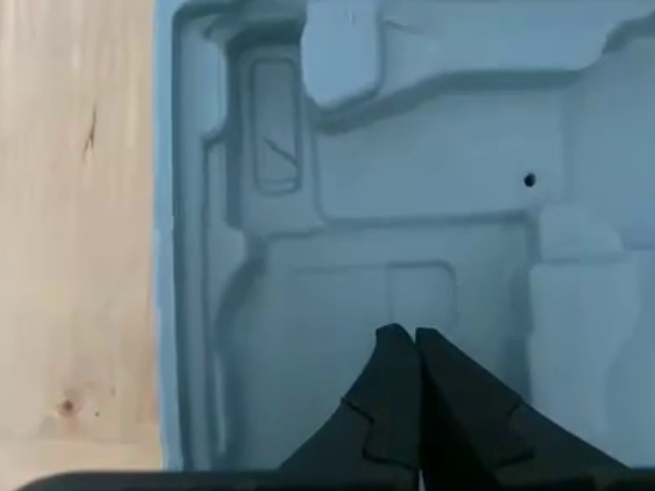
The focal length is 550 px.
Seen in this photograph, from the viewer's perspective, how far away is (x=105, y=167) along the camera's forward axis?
129mm

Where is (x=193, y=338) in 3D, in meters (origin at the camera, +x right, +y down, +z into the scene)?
(-0.027, 0.019, 0.111)

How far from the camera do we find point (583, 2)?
10.9cm

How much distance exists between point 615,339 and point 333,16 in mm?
87

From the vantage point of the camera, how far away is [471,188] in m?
0.12

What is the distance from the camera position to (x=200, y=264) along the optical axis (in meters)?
0.11

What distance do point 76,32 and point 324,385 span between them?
0.326ft

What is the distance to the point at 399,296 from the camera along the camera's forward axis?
11.7 centimetres

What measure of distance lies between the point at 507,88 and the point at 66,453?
0.413 ft

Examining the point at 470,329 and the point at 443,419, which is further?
the point at 470,329

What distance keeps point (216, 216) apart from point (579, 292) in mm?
77

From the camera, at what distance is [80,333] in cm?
12.6

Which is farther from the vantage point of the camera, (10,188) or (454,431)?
(10,188)

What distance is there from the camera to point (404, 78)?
0.11m

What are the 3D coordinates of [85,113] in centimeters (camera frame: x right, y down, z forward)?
(-5.5, -3.0, 13.1)

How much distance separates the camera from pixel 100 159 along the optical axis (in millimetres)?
130

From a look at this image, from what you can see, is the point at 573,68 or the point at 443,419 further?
the point at 573,68

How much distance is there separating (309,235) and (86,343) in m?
0.06

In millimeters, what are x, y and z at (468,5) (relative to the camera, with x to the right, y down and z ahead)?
(29, -48, 110)

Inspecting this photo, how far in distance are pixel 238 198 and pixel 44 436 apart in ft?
0.23

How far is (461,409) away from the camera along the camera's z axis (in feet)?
0.23
